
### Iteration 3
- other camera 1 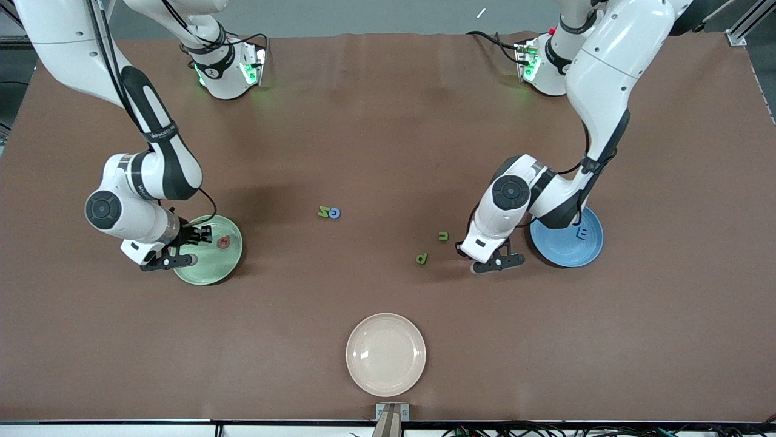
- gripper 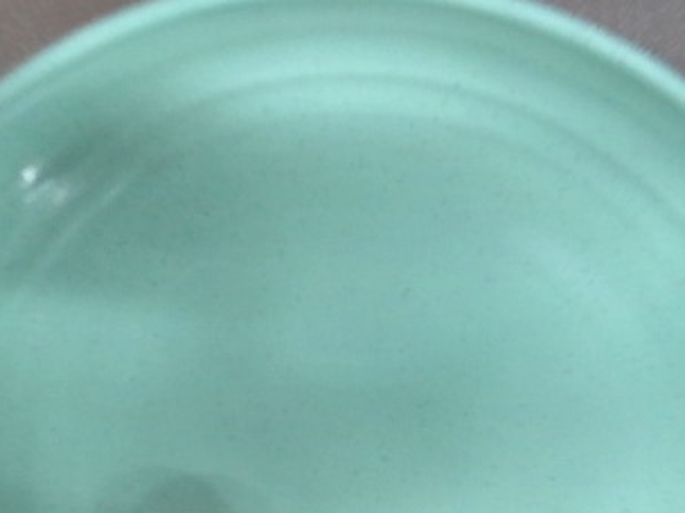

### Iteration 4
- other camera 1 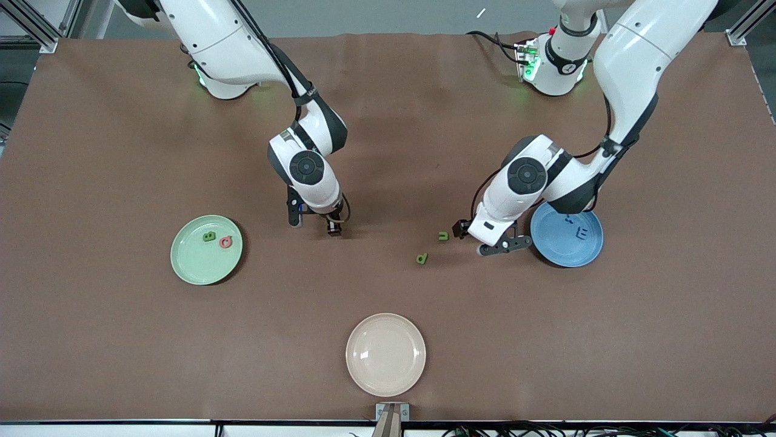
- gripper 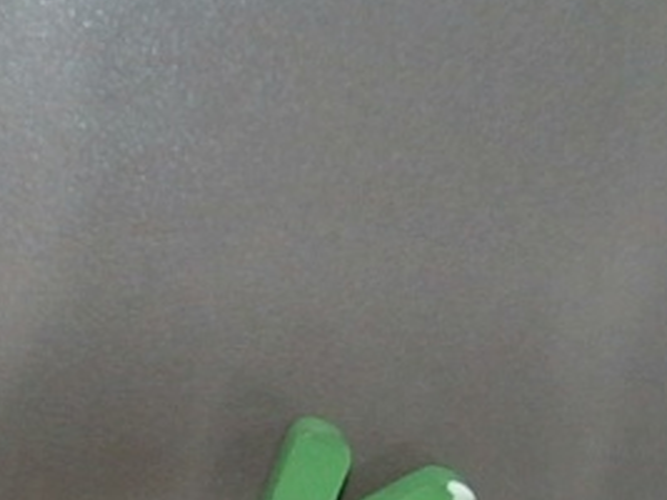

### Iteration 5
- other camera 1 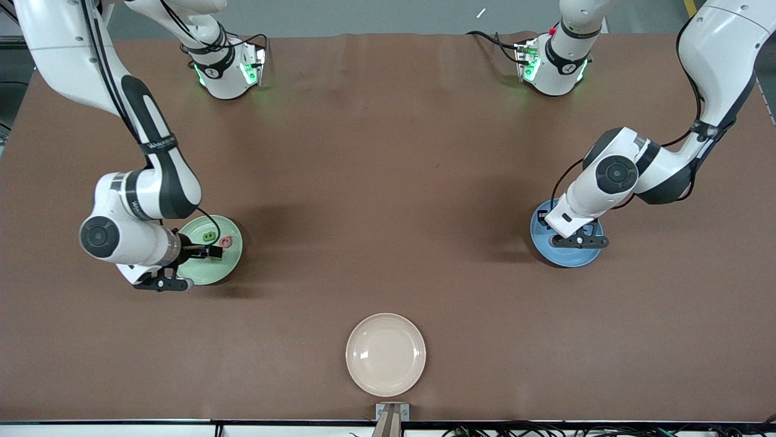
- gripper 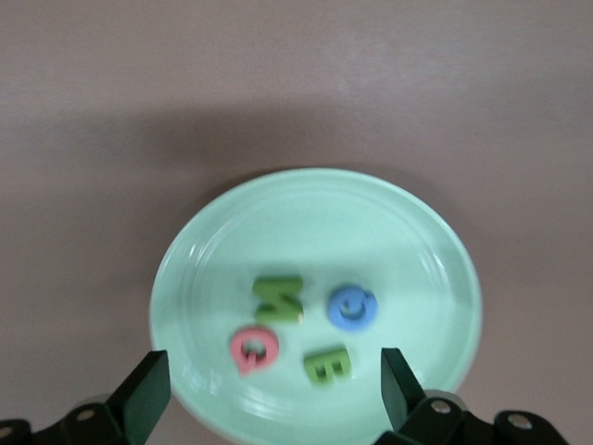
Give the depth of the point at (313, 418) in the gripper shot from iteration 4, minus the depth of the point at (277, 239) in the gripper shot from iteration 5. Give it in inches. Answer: -3.1
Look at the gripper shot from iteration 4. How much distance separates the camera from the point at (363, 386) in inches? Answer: 5.7
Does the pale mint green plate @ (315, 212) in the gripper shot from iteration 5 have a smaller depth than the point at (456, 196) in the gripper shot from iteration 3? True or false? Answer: false
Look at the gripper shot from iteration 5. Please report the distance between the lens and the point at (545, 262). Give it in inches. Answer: 9.1
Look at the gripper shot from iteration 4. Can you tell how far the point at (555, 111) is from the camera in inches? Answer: 5.8
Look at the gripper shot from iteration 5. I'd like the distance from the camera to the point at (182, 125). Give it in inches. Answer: 8.0
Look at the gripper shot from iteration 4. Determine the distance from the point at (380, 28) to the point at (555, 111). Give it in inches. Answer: 1.1
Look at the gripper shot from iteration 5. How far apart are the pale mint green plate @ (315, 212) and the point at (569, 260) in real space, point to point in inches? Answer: 6.6
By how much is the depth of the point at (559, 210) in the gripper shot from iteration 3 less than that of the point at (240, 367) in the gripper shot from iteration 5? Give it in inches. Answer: 3.2
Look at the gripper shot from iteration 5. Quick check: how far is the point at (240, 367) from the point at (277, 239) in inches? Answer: 3.7
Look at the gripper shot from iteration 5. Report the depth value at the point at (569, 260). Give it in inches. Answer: 9.0
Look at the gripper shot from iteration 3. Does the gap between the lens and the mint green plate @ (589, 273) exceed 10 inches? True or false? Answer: false
